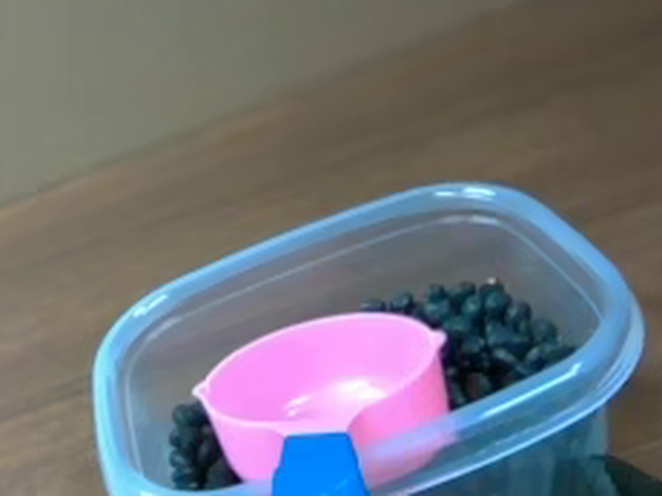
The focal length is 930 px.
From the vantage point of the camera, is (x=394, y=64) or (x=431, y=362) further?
(x=394, y=64)

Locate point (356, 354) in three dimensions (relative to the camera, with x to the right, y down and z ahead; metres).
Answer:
(0.006, 0.033, 0.308)

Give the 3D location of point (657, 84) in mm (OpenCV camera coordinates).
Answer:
(164, -86, 521)

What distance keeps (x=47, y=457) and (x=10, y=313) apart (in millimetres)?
126

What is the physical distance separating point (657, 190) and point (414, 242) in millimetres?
147

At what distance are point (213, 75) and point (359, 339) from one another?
34.7 cm

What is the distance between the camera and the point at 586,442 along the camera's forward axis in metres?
0.29

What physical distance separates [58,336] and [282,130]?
20.5 cm

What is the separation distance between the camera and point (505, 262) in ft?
1.13

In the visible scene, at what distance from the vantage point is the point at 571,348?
0.31 meters

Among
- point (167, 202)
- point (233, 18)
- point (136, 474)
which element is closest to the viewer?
point (136, 474)

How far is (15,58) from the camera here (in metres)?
0.56

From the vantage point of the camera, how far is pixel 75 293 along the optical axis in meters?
0.49

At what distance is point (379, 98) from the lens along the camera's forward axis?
0.59 metres

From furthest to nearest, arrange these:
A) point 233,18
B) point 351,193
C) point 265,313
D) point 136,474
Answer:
1. point 233,18
2. point 351,193
3. point 265,313
4. point 136,474

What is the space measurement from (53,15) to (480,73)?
0.869 feet

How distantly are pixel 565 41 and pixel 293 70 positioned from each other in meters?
0.17

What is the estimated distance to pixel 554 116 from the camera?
0.52 meters

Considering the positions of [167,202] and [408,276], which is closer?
[408,276]

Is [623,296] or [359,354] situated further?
[359,354]

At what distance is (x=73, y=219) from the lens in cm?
56.5

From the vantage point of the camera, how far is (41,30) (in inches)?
22.13

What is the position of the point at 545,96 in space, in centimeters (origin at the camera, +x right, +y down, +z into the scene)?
(11.4, -8.5, 54.4)
